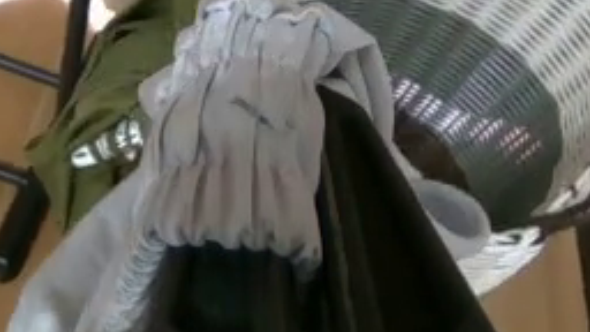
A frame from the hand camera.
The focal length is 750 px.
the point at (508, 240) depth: 51.9 centimeters
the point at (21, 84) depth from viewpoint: 94.6 centimeters
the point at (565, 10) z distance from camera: 79.2 centimeters
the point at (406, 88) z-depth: 90.6 centimeters
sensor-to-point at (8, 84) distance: 94.0 centimeters
